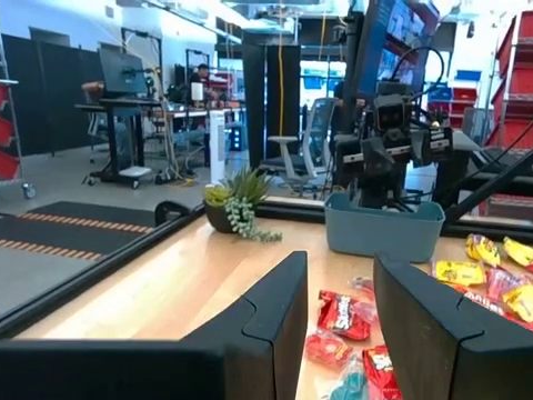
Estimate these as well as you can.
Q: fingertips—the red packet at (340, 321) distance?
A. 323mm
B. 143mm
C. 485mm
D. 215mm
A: A
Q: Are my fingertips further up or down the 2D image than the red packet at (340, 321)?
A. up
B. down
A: A
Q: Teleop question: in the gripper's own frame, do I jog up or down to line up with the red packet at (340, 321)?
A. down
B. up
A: A
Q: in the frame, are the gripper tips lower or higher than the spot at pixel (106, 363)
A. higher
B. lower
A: A
